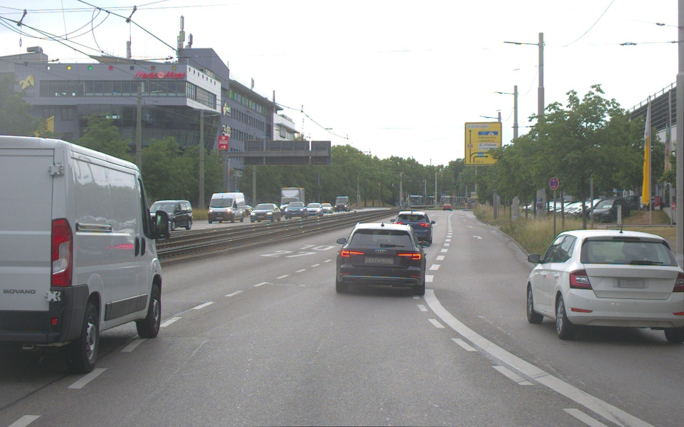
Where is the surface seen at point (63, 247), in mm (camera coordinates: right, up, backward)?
(-2334, -320, -10312)

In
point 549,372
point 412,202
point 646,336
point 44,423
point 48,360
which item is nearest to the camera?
point 44,423

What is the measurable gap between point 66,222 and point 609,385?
5536 millimetres

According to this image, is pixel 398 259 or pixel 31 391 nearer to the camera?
pixel 31 391

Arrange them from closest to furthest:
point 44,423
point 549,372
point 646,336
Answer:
point 44,423 < point 549,372 < point 646,336

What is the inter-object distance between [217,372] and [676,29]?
19979 mm

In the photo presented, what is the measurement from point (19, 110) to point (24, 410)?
229 feet

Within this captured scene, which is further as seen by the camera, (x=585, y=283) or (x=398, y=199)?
(x=398, y=199)

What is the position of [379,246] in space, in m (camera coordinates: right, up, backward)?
(0.75, -0.70, -23.23)

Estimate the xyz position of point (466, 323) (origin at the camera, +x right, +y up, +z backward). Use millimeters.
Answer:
(1994, -1795, -19207)

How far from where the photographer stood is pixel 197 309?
20.9m

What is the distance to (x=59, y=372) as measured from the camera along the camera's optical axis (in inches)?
423

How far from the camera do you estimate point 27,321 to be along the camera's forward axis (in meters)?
10.2

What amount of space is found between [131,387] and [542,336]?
25.3 ft

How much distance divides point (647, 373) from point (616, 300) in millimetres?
1701

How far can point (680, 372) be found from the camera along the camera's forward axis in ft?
44.6

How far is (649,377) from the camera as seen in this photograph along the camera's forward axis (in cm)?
1289

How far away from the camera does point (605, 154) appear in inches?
1620

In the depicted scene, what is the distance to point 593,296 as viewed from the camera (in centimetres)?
1488

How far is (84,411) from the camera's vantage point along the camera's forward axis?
9.89 metres

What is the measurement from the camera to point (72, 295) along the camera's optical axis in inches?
414

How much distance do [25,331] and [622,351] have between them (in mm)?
8317

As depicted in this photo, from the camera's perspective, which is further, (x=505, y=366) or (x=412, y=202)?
(x=412, y=202)
